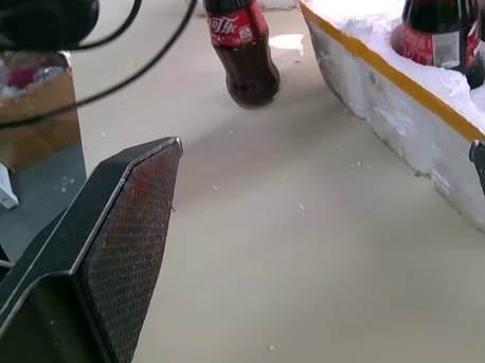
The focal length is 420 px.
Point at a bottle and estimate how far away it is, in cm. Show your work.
Pixel: (236, 23)
Edge pixels: (208, 21), (259, 4)
Span in pixels = √((259 − 208)² + (21 − 4)²) = 54 px
True span ≈ 5.0 cm
Distance = focal length × true span / span in pixels = 420 × 5.0 / 54 = 38.9 cm
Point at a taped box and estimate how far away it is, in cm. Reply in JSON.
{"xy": [423, 109], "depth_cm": 26.6}
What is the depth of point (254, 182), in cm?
36.7
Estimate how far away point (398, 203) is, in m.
0.321
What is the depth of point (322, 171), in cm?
36.0
